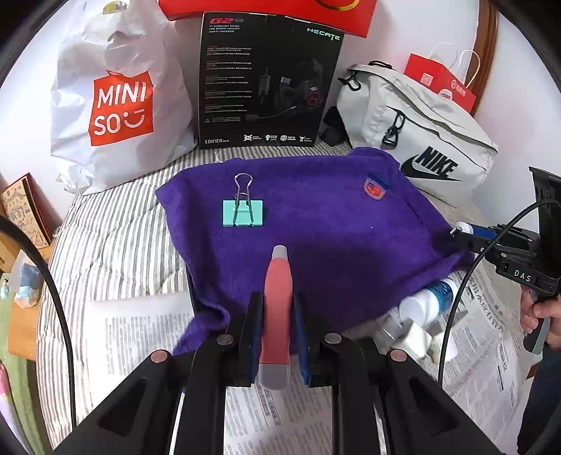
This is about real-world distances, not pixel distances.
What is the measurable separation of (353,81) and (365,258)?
0.338m

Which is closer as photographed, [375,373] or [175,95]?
[375,373]

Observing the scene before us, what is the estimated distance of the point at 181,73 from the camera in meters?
0.192

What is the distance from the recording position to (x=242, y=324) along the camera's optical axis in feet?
0.294

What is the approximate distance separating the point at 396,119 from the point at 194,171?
320 millimetres

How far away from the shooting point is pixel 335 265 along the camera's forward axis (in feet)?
0.690

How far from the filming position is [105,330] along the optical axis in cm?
13.3

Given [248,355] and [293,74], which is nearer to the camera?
[248,355]

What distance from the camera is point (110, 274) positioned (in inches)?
6.81

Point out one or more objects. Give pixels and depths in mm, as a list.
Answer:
- teal binder clip [242,211]: 220 mm
- purple towel [333,228]: 242 mm
- Miniso bag [119,104]: 151 mm
- white plug [417,337]: 147 mm
- black headset box [266,81]: 253 mm

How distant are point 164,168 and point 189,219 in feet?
0.513

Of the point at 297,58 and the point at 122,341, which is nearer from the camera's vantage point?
the point at 122,341

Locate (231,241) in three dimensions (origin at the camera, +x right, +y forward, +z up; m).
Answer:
(-0.044, 0.211, 0.001)

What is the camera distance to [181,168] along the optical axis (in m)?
0.286

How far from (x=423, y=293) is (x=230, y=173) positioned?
0.814 feet

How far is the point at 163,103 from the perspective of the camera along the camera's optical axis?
0.189m

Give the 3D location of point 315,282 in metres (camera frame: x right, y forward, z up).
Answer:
(0.036, 0.196, -0.037)

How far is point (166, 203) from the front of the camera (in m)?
0.202
